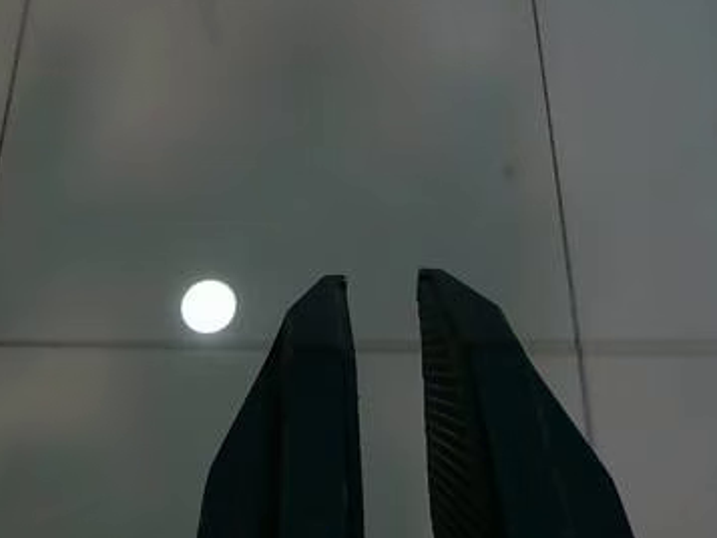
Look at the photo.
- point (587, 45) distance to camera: 83cm
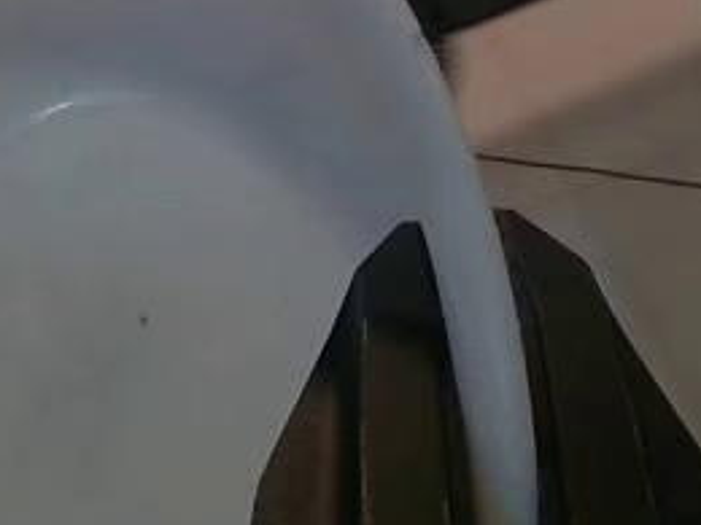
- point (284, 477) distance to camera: 7cm
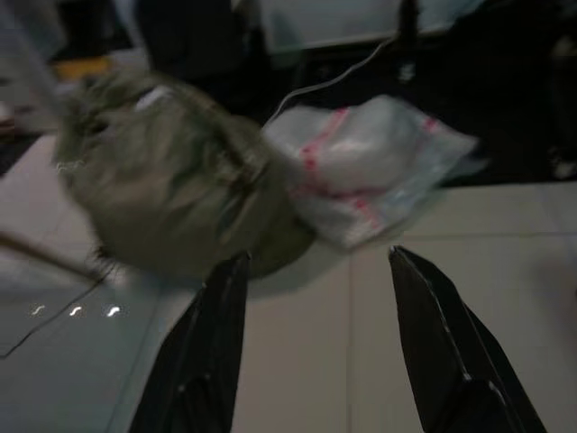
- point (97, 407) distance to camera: 85cm
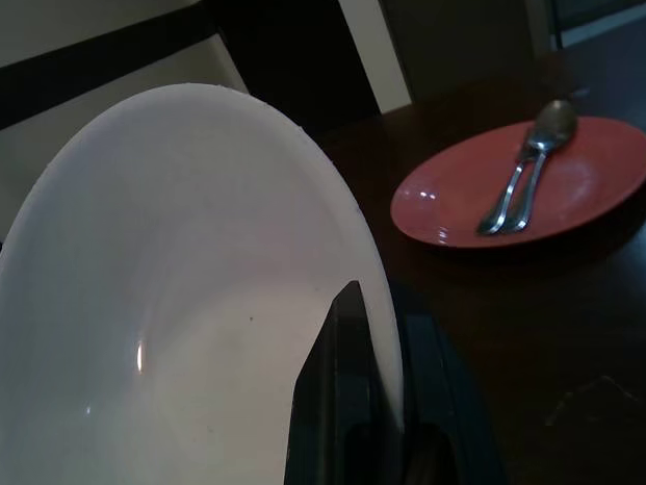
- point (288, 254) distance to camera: 12cm
